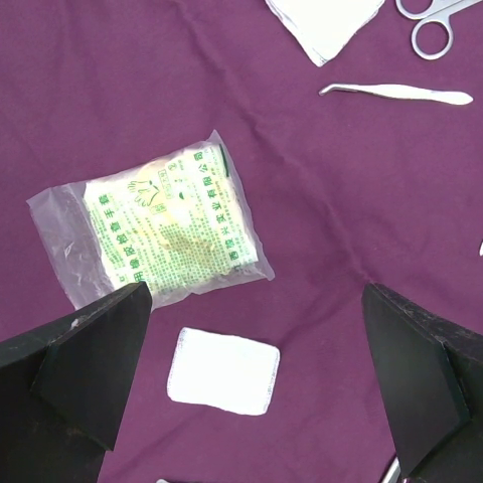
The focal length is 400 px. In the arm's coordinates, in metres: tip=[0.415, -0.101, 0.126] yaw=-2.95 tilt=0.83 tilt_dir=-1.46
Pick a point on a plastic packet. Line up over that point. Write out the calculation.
Plastic packet: at (165, 221)
Going straight down, the gripper lands at: (248, 264)
Offset right in the picture ≈ -0.048 m
Offset up in the picture ≈ 0.027 m
Picture right, in the arm's axes = (cos(yaw), sin(yaw)) = (cos(-2.95), sin(-2.95)) = (-0.982, -0.190)
Picture up, in the arm's axes = (-sin(yaw), cos(yaw)) = (0.190, -0.982)
Move = offset right × picture right + offset up × picture up = -0.048 × (-0.982, -0.190) + 0.027 × (0.190, -0.982) = (0.052, -0.017) m
Target = tip + move = (0.415, -0.101) + (0.052, -0.017) = (0.467, -0.118) m
Distance to move = √(0.052² + (-0.017)²) = 0.055 m
Lined up to begin with (within 0.02 m)? 0.055 ≥ 0.02, so no
